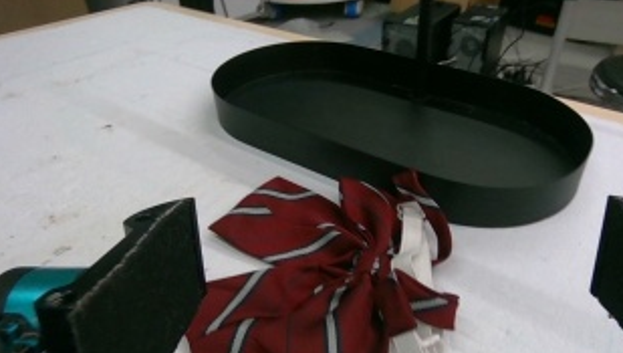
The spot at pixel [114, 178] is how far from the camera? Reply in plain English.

Approximately 12.0 in.

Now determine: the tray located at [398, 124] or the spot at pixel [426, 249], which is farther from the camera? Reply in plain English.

The tray located at [398, 124] is the farther one.

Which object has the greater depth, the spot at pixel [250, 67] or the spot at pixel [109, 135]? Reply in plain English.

I'd go with the spot at pixel [250, 67].

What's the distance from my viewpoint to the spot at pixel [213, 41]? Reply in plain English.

Depth: 21.1 in.

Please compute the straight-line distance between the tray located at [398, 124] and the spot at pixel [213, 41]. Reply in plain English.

They're about 11.3 in apart.

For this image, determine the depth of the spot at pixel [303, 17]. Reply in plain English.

Estimated at 115.4 in.

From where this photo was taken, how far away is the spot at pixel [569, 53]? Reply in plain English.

Somewhere near 90.8 in.

